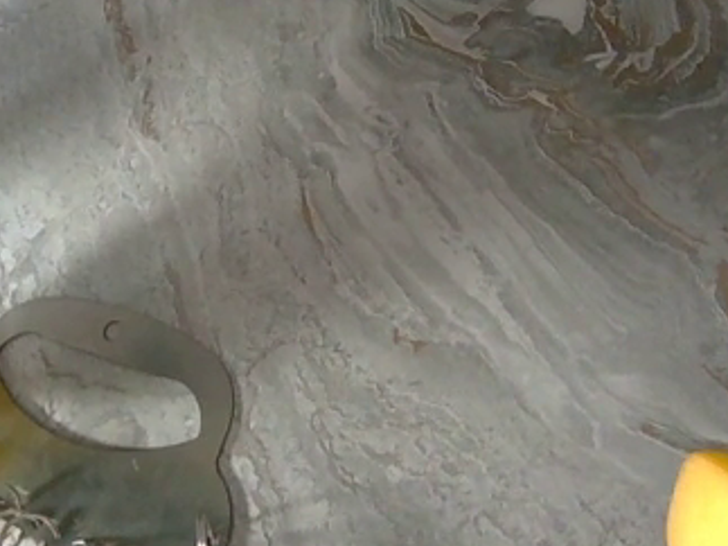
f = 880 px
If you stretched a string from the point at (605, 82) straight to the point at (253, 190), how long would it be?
I get 4.9 inches.

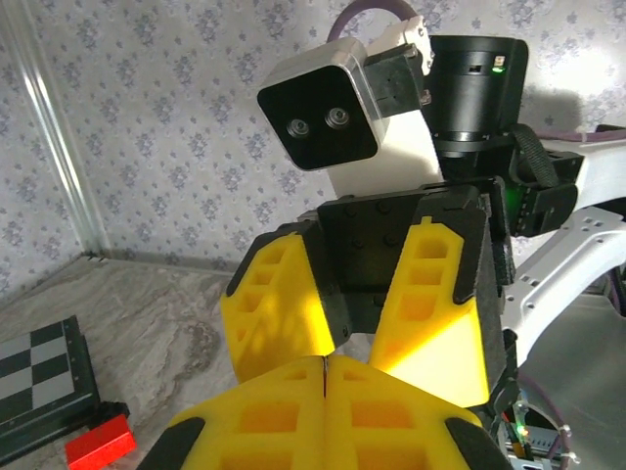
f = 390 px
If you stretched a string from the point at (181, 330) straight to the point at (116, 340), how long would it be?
I get 3.8 inches.

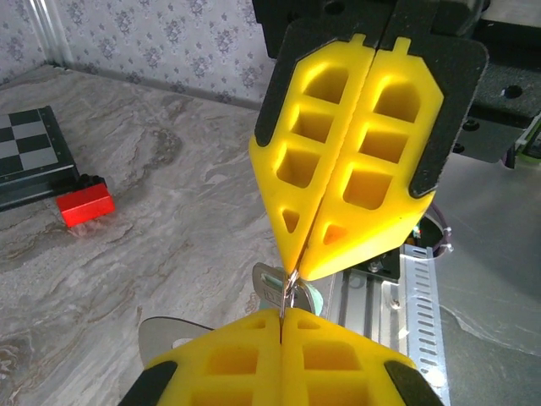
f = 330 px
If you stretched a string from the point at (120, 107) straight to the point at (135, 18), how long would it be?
I get 8.7 inches.

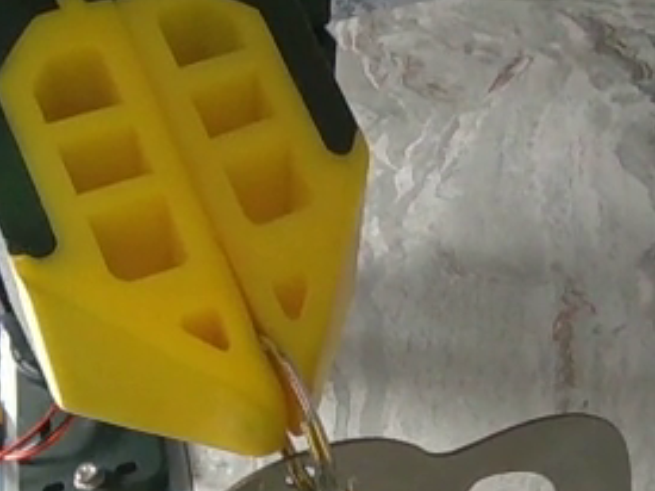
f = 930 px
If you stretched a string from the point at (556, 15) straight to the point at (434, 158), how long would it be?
I get 7.2 inches.

